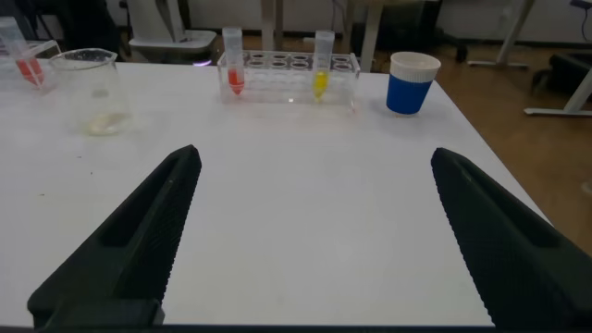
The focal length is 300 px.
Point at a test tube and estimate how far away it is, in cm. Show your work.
Position in the image: (231, 31)
Edges: (232, 27), (236, 94)
Span in the image = √((236 − 232)² + (94 − 27)²) = 67 px
Real span ≈ 10.9 cm
Depth = focal length × real span / span in the image = 300 × 10.9 / 67 = 48.8 cm
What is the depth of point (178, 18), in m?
2.142
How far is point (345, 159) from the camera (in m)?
0.432
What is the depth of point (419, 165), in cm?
42.8
